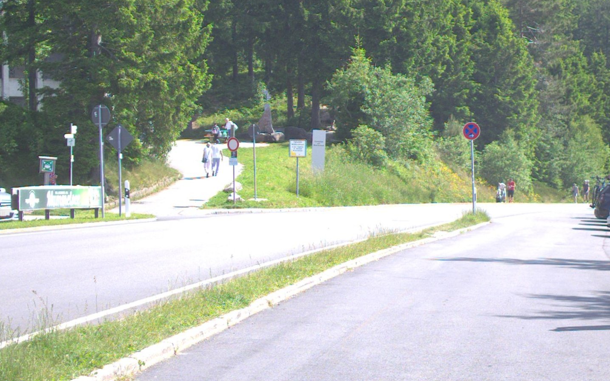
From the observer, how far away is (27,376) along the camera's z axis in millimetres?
8887

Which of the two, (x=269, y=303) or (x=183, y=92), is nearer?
(x=269, y=303)

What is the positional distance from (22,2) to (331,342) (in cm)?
6131

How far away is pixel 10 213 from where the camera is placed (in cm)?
3636

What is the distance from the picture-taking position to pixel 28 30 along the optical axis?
71005 mm

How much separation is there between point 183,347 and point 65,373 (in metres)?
2.17

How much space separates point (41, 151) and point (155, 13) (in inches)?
295

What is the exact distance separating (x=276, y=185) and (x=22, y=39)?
586 inches

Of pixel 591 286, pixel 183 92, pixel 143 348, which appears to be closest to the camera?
pixel 143 348

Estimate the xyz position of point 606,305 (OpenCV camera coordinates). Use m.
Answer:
(3.48, 1.31, 16.72)

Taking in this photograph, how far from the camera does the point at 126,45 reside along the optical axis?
57392 millimetres

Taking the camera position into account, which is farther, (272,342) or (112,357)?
(272,342)

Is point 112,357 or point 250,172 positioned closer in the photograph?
point 112,357

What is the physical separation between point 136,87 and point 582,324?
4569 cm

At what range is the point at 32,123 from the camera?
61.4 meters

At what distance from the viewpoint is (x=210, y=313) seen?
549 inches

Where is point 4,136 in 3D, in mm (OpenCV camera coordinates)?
(-12376, -2210, 60262)

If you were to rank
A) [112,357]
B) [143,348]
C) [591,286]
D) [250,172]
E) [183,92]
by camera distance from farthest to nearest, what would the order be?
[250,172]
[183,92]
[591,286]
[143,348]
[112,357]

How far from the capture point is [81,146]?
59.4 meters

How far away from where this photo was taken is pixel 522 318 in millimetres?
15062

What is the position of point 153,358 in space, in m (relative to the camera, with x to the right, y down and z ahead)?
(-1.14, 1.25, 10.96)

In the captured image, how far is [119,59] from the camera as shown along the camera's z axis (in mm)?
57478

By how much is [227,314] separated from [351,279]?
5.77m
